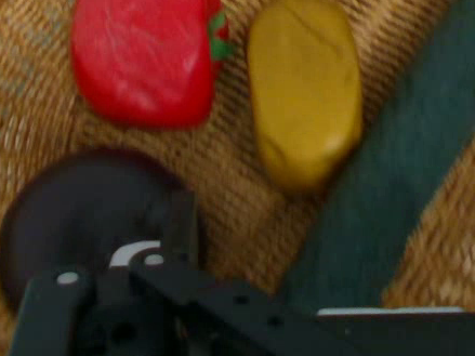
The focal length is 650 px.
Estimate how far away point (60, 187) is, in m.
0.26
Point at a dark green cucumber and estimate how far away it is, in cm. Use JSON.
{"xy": [427, 133], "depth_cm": 27.6}
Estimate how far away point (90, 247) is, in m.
0.24
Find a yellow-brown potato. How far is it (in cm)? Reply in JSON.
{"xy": [303, 89], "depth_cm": 27.4}
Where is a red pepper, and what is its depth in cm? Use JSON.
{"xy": [147, 47], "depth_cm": 26.9}
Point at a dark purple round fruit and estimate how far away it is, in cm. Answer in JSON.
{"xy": [82, 213], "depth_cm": 25.0}
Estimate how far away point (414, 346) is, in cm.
11.0
